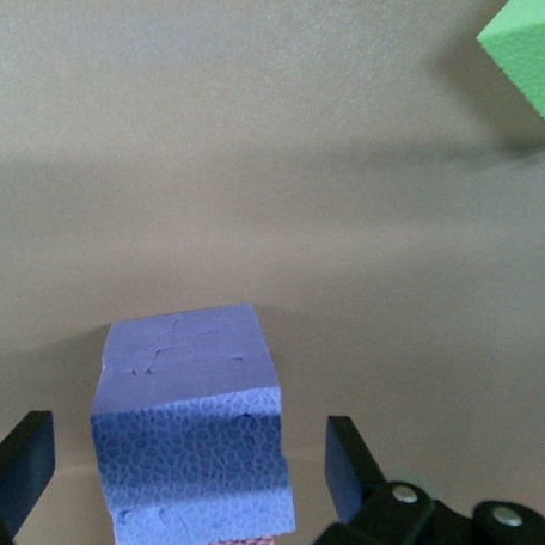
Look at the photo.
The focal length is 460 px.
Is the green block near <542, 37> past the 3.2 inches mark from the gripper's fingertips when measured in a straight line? yes
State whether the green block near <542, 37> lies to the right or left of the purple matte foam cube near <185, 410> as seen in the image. right
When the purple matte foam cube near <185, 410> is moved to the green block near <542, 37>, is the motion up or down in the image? up
